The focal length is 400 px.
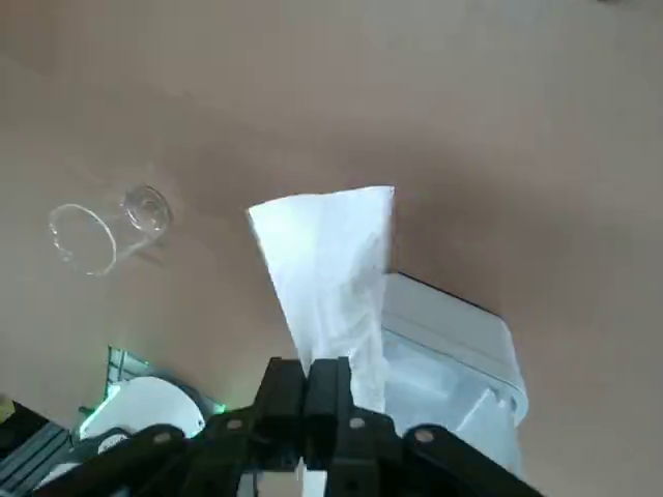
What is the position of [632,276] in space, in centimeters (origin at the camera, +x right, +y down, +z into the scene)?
(27.3, 2.2, 36.4)

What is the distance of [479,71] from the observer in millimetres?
334

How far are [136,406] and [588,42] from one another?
643mm

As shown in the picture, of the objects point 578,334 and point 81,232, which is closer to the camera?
point 578,334

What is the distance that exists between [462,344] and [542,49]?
24.8 centimetres

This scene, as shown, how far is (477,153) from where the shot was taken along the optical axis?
0.360m

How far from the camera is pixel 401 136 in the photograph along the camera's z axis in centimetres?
37.1

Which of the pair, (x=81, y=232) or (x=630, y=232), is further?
(x=81, y=232)

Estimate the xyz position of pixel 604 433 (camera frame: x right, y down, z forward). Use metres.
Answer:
(0.295, 0.198, 0.434)

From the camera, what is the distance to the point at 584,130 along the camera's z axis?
1.082 ft

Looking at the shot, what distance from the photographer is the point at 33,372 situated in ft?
2.256

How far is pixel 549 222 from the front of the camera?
1.198ft

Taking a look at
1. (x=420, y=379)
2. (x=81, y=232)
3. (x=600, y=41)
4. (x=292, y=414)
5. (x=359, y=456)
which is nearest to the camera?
(x=359, y=456)

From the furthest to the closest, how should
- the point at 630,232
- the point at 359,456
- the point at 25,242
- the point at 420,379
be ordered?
the point at 25,242, the point at 420,379, the point at 630,232, the point at 359,456

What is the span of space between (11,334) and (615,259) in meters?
0.859

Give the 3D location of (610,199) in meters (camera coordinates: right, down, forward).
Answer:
(0.239, -0.046, 0.344)

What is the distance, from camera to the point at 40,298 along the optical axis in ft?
1.981

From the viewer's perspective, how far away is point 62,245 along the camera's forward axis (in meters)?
0.547

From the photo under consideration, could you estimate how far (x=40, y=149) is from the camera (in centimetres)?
49.2

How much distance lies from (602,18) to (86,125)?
0.516m

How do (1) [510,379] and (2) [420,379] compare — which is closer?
(1) [510,379]

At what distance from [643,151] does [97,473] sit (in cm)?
40.8

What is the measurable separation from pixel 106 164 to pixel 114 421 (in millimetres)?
330
